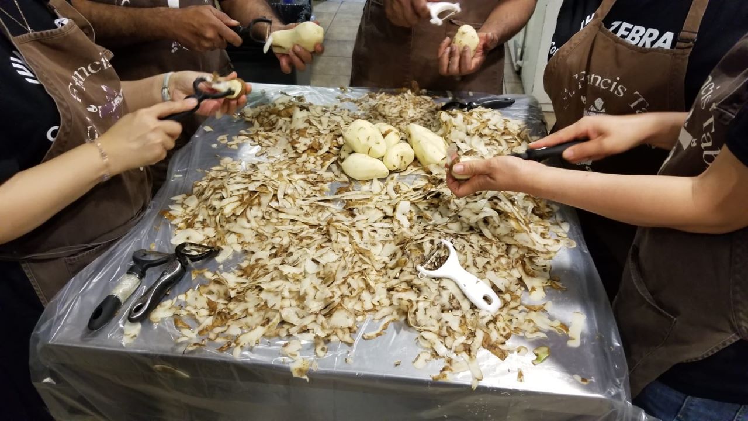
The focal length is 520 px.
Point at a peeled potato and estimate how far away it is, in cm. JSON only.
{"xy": [295, 37], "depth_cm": 104.6}
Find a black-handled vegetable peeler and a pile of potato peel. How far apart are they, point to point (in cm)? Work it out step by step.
Black-handled vegetable peeler: pixel (169, 279), depth ≈ 74.9 cm
Pile of potato peel: pixel (360, 239), depth ≈ 82.0 cm
Difference across the image ≈ 27.8 cm
Depth difference = 82.0 − 74.9 = 7.1 cm
Distance = √(difference across the image² + depth difference²) = √(27.8² + 7.1²) = 28.7 cm
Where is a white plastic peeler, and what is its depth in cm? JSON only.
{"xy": [464, 281], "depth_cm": 73.1}
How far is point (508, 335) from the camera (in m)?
0.69
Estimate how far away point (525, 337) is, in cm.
69.6
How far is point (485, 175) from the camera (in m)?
0.79
